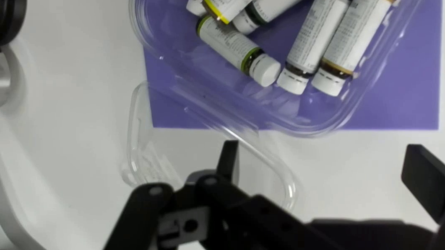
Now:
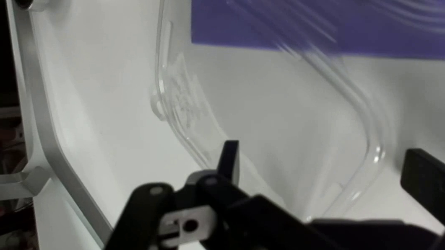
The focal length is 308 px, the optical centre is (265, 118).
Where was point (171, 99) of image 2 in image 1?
[142, 171]
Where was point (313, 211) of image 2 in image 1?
hidden
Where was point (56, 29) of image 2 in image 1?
[10, 118]
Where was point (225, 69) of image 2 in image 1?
[184, 143]
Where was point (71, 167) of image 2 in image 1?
[37, 242]
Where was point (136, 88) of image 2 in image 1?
[105, 164]
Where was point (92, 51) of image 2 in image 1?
[54, 135]
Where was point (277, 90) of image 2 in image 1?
hidden
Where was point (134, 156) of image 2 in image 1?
[109, 220]
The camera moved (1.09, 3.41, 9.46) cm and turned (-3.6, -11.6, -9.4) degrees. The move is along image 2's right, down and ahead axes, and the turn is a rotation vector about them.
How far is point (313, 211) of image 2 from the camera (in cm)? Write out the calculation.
In image 1: hidden, so can't triangulate
Depth by eye ≈ 20.5 cm
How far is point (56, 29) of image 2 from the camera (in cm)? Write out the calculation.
In image 1: (10, 118)
Lens distortion: small
With the camera's turn undone = (10, 118) rotated by (3.6, 11.6, 9.4) degrees = (104, 68)
Shift in x = 104 - 56 = 48 px
Pixels from centre = 104 - 265 = -161 px
Depth = (focal length · move right - pixels from centre · move ahead) / shift = (308 · 1.09 - (-161) · 9.46) / 48 = (335.72 - (-1523.06)) / 48 = 1858.78 / 48 = 38.7 cm
